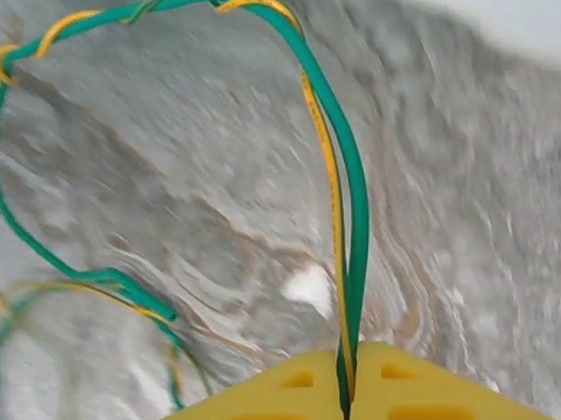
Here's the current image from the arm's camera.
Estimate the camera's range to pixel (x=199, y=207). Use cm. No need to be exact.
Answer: approx. 25 centimetres
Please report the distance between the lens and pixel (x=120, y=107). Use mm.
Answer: approx. 280 millimetres
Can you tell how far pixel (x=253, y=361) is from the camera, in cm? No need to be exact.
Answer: approx. 23 centimetres
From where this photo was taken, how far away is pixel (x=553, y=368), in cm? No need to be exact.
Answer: approx. 19 centimetres
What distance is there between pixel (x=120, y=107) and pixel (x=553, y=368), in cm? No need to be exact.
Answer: approx. 22 centimetres
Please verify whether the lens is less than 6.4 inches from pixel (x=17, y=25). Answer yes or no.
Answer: no
